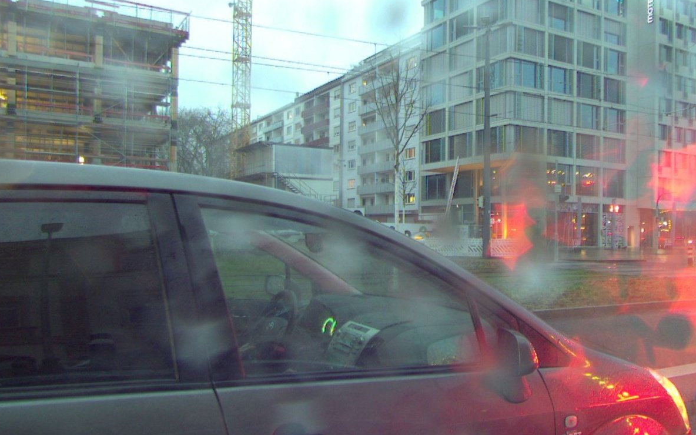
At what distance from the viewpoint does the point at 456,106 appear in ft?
202

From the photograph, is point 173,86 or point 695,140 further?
point 695,140

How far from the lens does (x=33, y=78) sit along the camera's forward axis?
146 feet

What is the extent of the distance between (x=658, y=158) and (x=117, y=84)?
181 ft

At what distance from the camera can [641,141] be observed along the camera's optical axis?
2506 inches

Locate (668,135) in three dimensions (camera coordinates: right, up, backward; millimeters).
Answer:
(35635, 8767, -64103)

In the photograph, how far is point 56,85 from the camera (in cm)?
4575

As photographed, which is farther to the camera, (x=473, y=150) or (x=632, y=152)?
(x=632, y=152)

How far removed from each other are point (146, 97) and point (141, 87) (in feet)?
18.8

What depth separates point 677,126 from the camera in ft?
215

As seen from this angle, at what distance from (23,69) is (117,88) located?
6.62 meters

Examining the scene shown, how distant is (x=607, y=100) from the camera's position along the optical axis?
62.2m

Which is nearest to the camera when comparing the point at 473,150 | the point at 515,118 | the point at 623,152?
the point at 515,118

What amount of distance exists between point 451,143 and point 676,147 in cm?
2593

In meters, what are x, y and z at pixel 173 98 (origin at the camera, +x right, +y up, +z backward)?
(-13.33, 8.77, -44.49)

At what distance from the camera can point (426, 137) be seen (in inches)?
2625

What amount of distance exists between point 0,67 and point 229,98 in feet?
92.7

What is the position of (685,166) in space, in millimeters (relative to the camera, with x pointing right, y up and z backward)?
(38854, 5656, -66318)

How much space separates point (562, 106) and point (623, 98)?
9809 millimetres

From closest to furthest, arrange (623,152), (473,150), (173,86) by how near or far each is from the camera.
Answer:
(173,86), (473,150), (623,152)

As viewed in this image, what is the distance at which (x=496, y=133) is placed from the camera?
56.3 m

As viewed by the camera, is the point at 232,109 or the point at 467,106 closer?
the point at 467,106

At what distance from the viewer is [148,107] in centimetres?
5154
